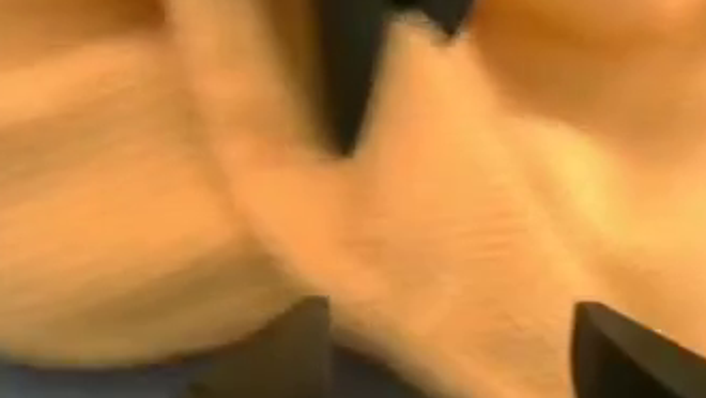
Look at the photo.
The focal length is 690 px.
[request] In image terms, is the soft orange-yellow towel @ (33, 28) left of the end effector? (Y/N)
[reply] Y
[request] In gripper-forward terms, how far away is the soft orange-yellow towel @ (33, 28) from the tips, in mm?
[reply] 42
